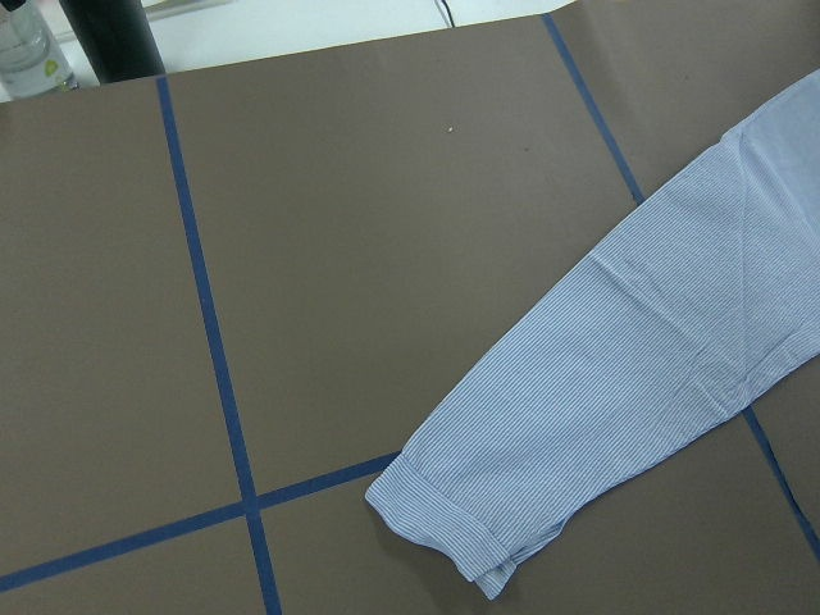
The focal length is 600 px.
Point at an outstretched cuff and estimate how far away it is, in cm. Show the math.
Pixel: (450, 538)
Endpoints: (379, 477), (504, 584)
Span in the image = √((504 − 379)² + (584 − 477)²) = 165 px
Actual span ≈ 11.4 cm
Depth = focal length × actual span / span in the image = 600 × 11.4 / 165 = 41.5 cm
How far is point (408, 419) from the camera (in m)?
0.461
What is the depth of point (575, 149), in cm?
57.6
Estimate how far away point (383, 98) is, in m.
0.574
